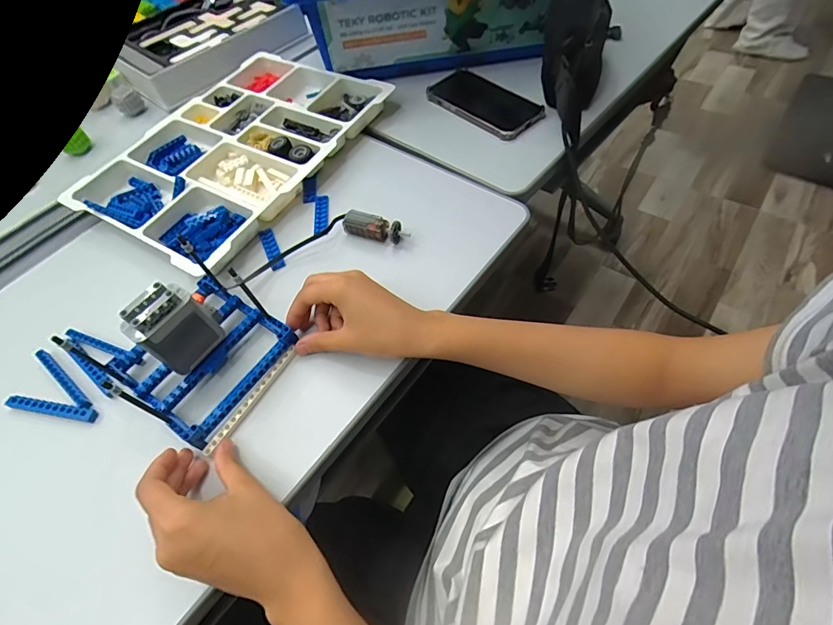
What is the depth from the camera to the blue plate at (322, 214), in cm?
50.8
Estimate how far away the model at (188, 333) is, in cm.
37.1
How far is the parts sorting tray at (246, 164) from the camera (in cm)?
56.4
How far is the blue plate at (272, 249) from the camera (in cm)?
48.7
